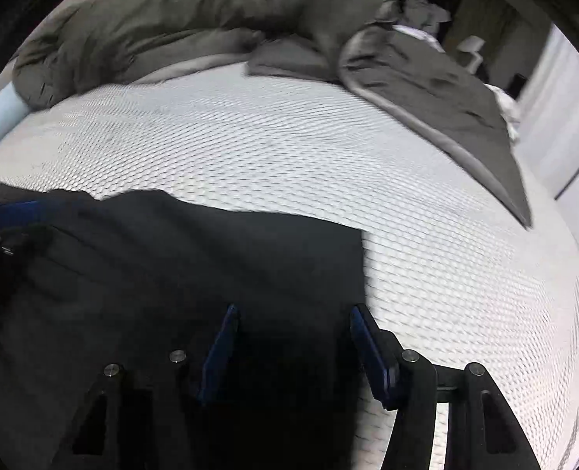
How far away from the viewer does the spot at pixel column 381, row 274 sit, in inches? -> 6 in.
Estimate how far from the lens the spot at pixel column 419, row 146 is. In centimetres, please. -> 30 cm.
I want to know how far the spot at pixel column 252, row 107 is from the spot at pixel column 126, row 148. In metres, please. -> 0.17 m.
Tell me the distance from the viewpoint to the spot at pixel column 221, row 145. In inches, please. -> 8 in.
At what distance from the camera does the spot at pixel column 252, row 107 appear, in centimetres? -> 28 cm.
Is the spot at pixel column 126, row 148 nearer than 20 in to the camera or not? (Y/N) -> Y.
